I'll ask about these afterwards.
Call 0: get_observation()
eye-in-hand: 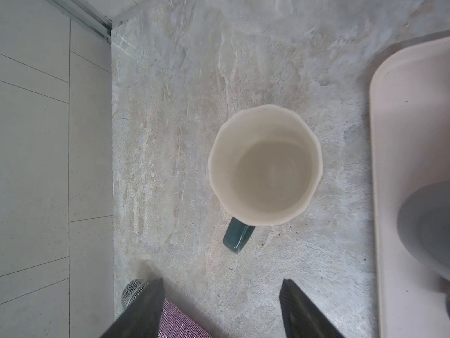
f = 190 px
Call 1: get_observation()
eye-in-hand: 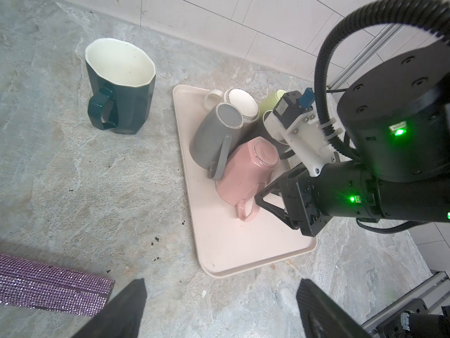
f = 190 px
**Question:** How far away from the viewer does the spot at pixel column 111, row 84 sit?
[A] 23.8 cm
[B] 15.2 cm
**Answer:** [A] 23.8 cm

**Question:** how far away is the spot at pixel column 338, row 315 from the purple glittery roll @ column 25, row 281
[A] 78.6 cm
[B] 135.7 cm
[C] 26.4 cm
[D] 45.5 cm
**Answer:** [C] 26.4 cm

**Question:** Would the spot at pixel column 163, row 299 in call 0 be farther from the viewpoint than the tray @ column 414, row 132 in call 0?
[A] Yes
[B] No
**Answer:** [B] No

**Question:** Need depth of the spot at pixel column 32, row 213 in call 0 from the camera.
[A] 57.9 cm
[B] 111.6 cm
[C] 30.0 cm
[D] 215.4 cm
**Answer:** [C] 30.0 cm

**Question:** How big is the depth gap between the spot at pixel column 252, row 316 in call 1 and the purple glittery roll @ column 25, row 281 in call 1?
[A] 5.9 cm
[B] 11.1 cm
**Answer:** [B] 11.1 cm

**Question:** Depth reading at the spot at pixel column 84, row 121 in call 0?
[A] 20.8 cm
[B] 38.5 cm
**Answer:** [B] 38.5 cm

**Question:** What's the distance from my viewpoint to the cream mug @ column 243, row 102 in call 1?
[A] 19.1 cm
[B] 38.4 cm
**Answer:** [B] 38.4 cm

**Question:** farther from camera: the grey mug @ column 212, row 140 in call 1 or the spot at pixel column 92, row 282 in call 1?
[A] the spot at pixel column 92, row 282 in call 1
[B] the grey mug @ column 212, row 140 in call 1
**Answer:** [B] the grey mug @ column 212, row 140 in call 1

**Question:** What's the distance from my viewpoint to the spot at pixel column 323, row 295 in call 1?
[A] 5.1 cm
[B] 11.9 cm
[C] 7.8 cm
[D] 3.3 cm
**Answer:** [C] 7.8 cm

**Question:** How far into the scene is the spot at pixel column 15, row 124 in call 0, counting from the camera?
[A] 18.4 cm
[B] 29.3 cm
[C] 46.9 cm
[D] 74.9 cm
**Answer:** [B] 29.3 cm

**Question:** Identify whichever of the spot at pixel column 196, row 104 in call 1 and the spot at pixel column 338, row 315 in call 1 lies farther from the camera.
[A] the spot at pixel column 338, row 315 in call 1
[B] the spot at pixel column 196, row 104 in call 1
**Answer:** [B] the spot at pixel column 196, row 104 in call 1

